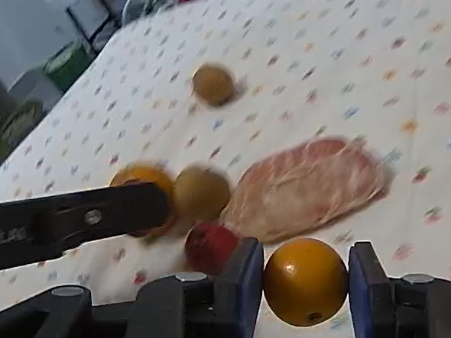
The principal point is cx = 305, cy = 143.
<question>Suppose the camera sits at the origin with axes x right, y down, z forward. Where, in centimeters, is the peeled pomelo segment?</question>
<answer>(-0.8, 3.3, 24.8)</answer>
